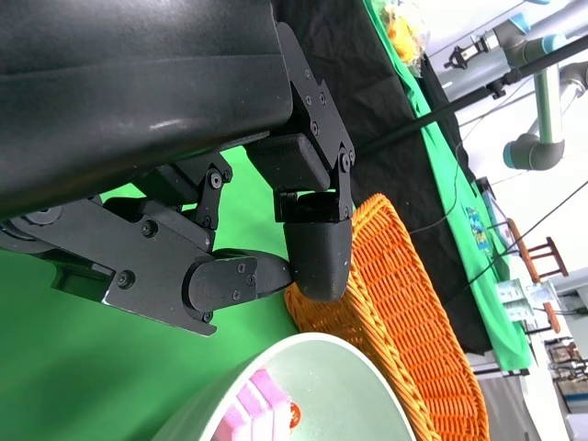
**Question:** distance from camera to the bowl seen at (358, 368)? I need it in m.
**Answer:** It's 0.224 meters away.

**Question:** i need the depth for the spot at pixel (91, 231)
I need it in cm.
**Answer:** The depth is 7.4 centimeters.

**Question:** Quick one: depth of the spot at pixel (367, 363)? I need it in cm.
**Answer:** It's roughly 21.9 centimeters from the lens.

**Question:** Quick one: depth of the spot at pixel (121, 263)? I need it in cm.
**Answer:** It's roughly 8.0 centimeters from the lens.

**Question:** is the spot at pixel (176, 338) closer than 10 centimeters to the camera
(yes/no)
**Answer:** No

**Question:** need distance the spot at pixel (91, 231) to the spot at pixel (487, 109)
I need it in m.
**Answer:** Around 2.010 meters, point to point.

